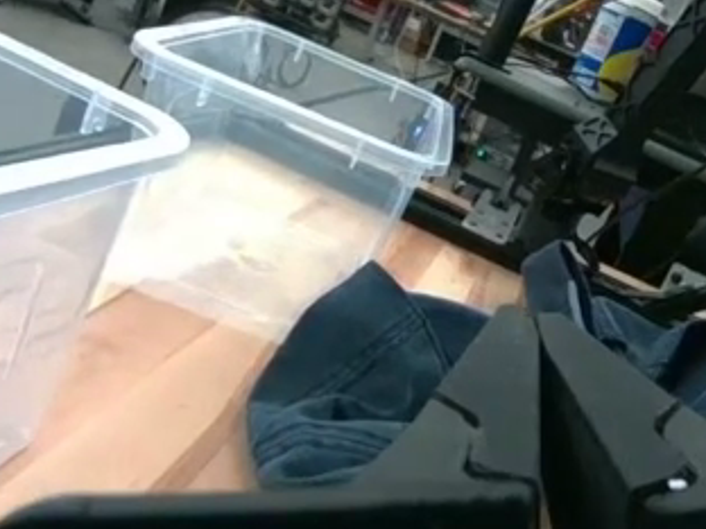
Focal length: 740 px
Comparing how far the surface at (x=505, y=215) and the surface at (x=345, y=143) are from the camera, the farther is the surface at (x=505, y=215).
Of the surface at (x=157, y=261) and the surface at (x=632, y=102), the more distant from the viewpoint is the surface at (x=632, y=102).
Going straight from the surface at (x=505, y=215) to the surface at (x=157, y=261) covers 44 cm.
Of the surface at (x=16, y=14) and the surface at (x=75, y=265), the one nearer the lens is the surface at (x=75, y=265).
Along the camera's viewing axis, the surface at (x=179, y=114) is 45 cm out.
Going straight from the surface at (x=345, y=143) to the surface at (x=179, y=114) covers 10 cm.
